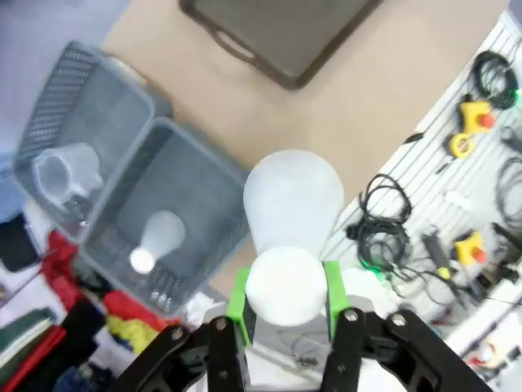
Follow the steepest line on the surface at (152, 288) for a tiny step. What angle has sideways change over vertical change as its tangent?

5 deg

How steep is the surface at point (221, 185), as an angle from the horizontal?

2 deg

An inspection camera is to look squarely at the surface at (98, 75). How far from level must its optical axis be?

89 deg

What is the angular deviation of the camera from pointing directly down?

18 deg

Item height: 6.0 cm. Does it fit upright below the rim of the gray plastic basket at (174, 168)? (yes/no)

yes

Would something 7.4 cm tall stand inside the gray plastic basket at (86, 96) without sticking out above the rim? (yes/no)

yes

